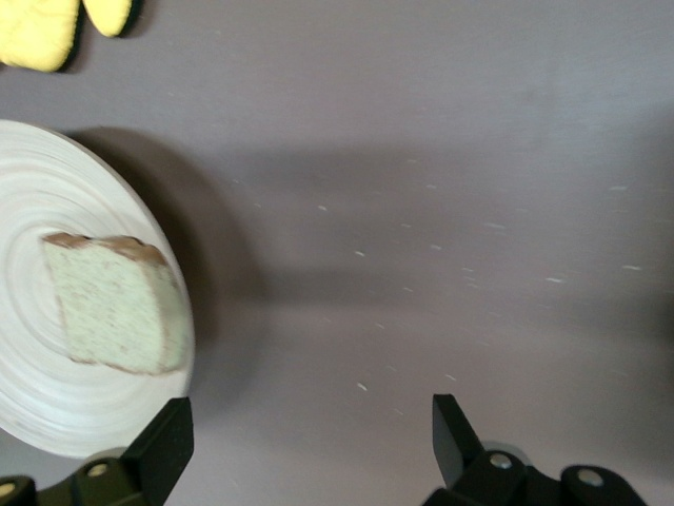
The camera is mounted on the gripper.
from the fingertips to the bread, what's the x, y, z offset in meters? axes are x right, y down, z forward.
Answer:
-0.155, -0.016, 0.150
